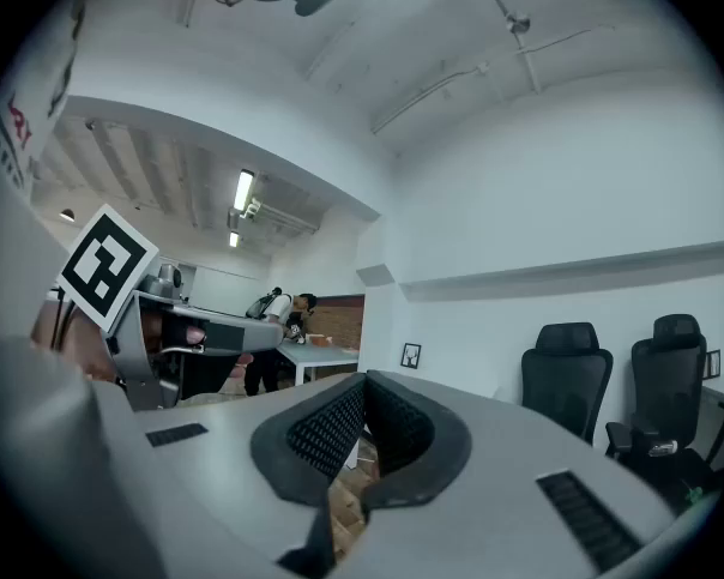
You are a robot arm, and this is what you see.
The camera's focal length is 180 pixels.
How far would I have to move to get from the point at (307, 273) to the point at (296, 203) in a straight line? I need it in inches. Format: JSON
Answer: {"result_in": 53.2}
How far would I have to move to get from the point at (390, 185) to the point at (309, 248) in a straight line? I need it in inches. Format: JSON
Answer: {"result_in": 86.5}
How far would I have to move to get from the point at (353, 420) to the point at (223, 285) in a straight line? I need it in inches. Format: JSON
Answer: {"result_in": 252.8}
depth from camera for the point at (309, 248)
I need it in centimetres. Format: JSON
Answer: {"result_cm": 349.8}
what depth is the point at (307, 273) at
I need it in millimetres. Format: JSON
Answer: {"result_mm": 3321}
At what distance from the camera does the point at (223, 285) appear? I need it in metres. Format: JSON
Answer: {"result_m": 4.876}
